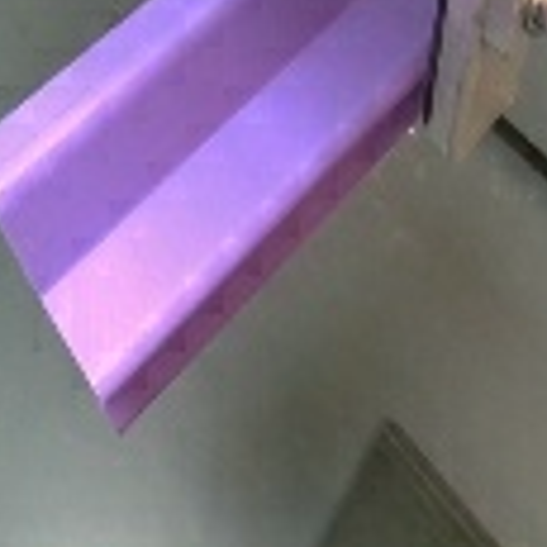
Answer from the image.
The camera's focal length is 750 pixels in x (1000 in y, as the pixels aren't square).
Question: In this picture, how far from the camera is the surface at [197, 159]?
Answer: 12.8cm

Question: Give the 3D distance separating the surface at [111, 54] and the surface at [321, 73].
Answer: 3.8cm

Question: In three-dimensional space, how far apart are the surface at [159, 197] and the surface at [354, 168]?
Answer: 3.5cm

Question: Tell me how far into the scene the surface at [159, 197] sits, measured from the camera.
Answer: 12.5cm

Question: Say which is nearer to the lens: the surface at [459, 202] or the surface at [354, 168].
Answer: the surface at [354, 168]

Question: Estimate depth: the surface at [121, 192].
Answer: 12.2cm

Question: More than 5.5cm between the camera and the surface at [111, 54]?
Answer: yes

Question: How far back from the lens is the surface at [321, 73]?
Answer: 13.7cm

